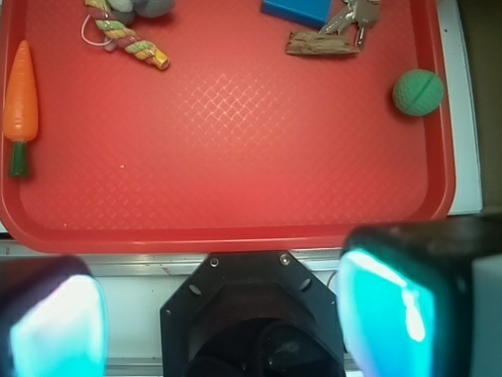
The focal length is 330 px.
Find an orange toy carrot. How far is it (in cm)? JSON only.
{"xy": [20, 105], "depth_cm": 27.5}
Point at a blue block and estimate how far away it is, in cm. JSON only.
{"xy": [296, 2], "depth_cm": 30.2}
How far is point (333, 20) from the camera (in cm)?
30.3
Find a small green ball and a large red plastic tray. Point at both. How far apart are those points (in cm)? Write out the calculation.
Small green ball: at (417, 92), depth ~ 28.7 cm
Large red plastic tray: at (220, 203), depth ~ 29.5 cm
Offset in the image plane ~ 20.4 cm
Depth offset = 29.5 - 28.7 = 0.8 cm
Distance = sqrt(offset in the image plane**2 + depth offset**2) = sqrt(20.4**2 + 0.8**2) = 20.4 cm
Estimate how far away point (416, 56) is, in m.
0.31
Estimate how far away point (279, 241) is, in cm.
27.8
